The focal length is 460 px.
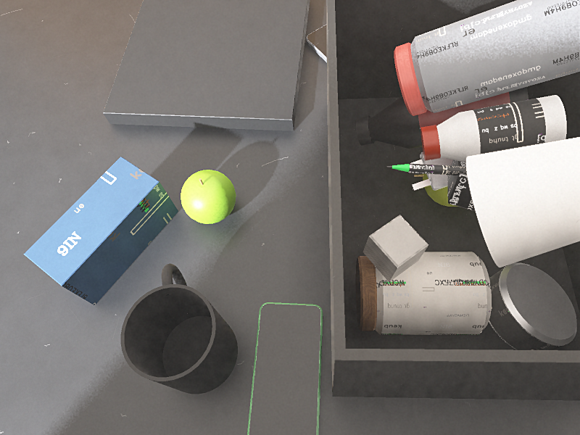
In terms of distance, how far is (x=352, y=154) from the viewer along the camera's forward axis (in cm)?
57.5

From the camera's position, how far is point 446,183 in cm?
46.0

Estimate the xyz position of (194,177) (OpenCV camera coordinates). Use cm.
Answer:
(-10.7, -4.4, 51.4)

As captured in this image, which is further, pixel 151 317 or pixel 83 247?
pixel 83 247

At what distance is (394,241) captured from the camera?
0.395 metres

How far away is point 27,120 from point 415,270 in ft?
1.858

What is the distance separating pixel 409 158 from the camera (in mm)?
566

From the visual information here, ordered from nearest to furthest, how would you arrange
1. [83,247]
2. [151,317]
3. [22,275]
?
[151,317], [83,247], [22,275]

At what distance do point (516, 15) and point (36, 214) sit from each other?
1.845 ft

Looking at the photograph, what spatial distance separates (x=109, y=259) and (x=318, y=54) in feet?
1.312

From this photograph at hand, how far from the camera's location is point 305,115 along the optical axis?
2.006 feet

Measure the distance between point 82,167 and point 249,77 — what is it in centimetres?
25.1

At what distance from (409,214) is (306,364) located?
0.207 meters

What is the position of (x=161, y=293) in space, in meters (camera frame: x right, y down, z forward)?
(-0.117, 0.069, 0.415)

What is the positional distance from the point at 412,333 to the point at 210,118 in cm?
36.2

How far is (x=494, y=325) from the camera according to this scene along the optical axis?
428mm

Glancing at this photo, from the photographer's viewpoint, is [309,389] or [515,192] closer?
[515,192]

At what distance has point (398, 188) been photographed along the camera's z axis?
1.799 feet

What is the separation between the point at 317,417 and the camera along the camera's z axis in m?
0.439

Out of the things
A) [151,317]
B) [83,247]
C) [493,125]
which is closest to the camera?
[493,125]

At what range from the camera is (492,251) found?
309mm

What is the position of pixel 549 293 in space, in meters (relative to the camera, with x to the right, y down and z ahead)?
(0.249, 0.073, 0.438)
